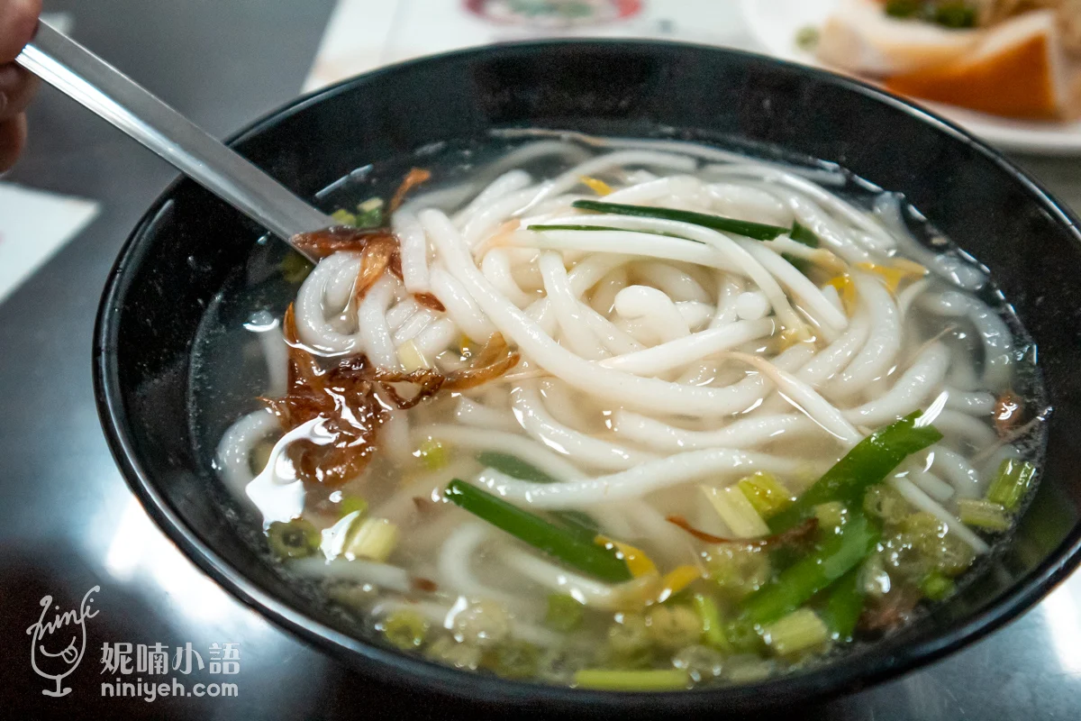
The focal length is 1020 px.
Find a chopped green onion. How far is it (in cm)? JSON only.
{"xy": [687, 217], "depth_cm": 20.7}
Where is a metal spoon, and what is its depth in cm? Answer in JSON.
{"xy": [167, 133], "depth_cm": 19.7}
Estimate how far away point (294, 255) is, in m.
0.220
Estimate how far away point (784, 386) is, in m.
0.190
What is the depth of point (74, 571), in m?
0.189
